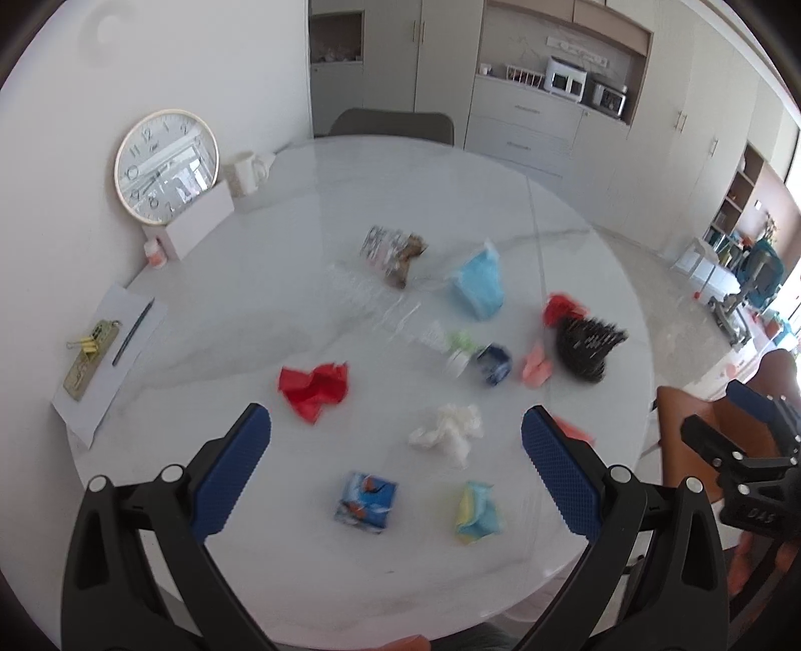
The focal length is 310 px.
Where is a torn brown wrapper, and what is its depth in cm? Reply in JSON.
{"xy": [388, 249], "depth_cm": 46.3}
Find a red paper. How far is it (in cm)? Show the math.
Pixel: (307, 392)
Opposite edges: (284, 396), (347, 391)
Size in the image = √((347 - 284)² + (396 - 391)²) = 63 px
Actual size ≈ 7.2 cm
Distance from the camera = focal length · actual size / size in the image = 310 · 7.2 / 63 = 35.4 cm
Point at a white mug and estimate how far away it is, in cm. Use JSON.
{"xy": [246, 170], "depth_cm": 60.7}
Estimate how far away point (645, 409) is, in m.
0.348
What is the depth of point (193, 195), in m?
0.518
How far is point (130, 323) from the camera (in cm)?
39.8
